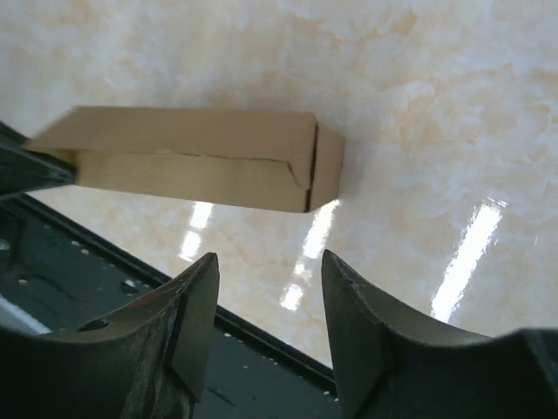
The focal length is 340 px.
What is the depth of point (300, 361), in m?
0.30
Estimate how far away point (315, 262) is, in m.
0.29
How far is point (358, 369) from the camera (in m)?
0.09
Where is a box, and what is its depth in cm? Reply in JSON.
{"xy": [258, 147], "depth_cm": 17.2}
